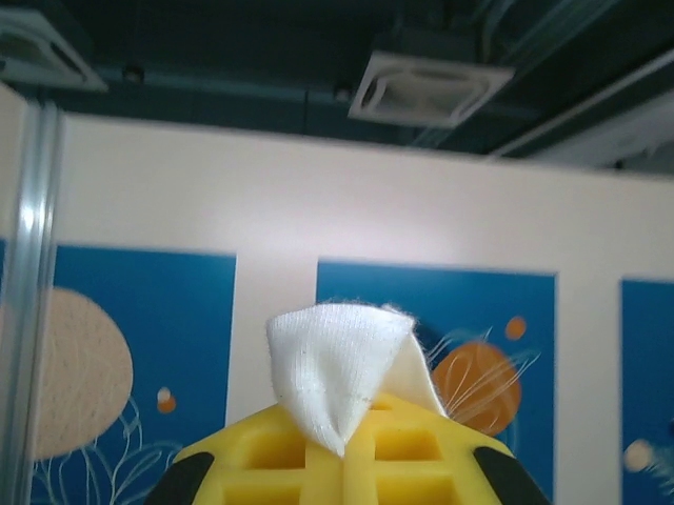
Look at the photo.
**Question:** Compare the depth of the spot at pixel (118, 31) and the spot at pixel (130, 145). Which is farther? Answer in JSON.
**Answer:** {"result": "spot at pixel (118, 31)"}

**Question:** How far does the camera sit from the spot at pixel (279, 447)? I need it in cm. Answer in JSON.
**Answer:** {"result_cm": 7.3}

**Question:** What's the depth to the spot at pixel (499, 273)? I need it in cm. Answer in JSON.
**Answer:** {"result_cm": 68.9}

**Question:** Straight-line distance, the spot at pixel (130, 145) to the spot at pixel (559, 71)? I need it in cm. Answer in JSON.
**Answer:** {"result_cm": 344.0}

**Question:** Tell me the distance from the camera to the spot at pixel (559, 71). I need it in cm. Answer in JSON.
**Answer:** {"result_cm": 312.3}

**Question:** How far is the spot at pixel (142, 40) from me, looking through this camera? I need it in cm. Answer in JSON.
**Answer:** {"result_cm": 287.2}

